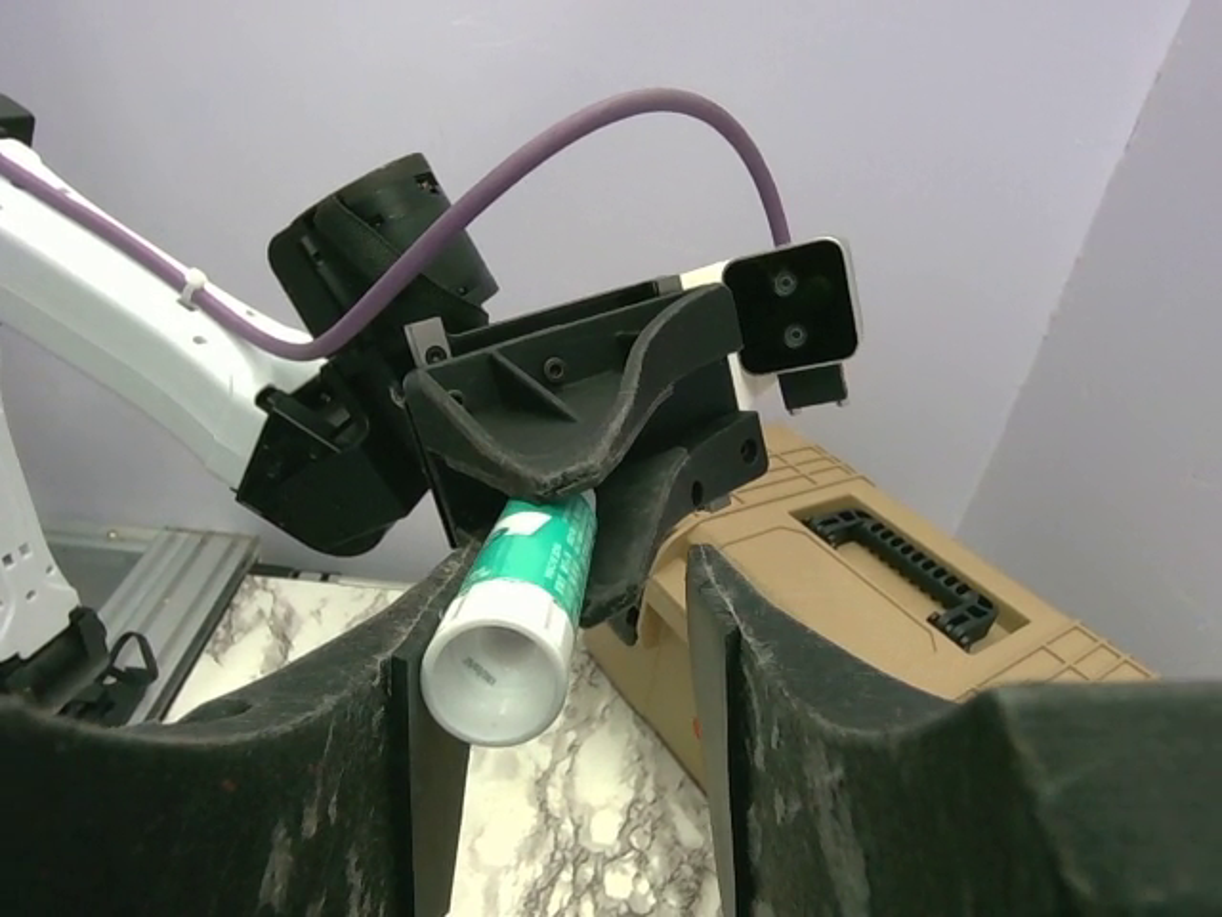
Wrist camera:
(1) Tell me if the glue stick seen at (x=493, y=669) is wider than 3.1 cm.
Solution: no
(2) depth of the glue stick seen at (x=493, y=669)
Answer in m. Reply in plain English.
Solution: From the lens, the glue stick seen at (x=493, y=669) is about 0.100 m away.
